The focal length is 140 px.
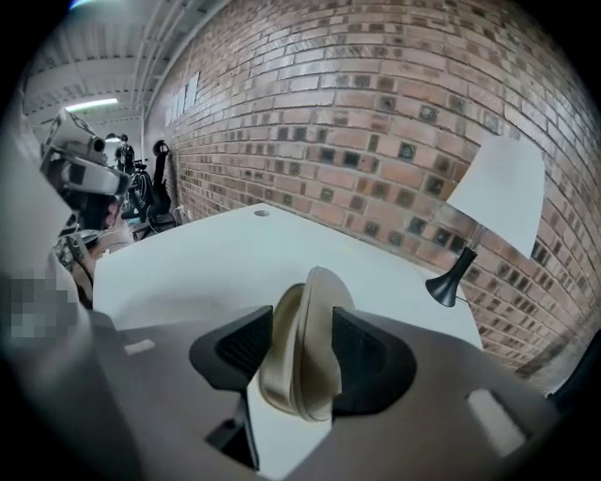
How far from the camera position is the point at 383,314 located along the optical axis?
0.216 m

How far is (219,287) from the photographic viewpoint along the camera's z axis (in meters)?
0.218

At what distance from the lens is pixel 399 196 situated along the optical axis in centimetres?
33.0

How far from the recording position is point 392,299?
0.807 feet

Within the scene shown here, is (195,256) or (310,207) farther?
(310,207)

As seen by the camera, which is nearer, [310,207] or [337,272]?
[337,272]

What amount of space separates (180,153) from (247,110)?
3.320 feet

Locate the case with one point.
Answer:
(302,344)

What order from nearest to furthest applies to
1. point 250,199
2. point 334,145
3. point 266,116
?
point 334,145
point 266,116
point 250,199

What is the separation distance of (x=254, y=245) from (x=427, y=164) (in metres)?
0.476

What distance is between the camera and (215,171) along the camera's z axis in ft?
2.345

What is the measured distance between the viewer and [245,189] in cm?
62.6

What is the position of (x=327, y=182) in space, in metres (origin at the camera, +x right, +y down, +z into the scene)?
(0.076, -0.174, 0.425)

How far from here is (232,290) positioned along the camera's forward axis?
0.716 feet

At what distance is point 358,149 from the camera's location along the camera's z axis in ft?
1.123

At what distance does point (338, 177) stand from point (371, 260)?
0.258 meters

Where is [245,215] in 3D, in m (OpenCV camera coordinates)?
(-0.196, -0.077, 0.462)

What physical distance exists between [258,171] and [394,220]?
53.4cm
